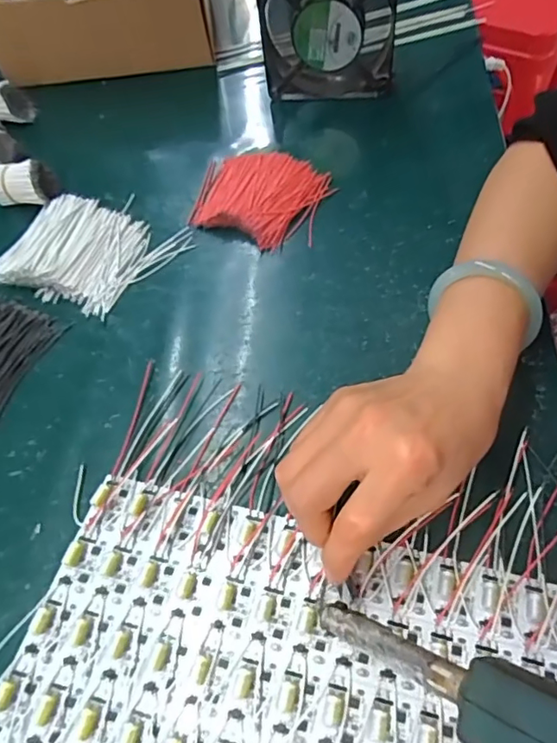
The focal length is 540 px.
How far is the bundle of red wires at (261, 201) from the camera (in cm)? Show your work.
Edges: (204, 179), (313, 218)
Real size: about 9.7 cm
Apparent size = sqrt((313 - 204)^2 + (218 - 179)^2) = 116 px
Depth = focal length * real size / apparent size = 540 * 9.7 / 116 = 45.2 cm
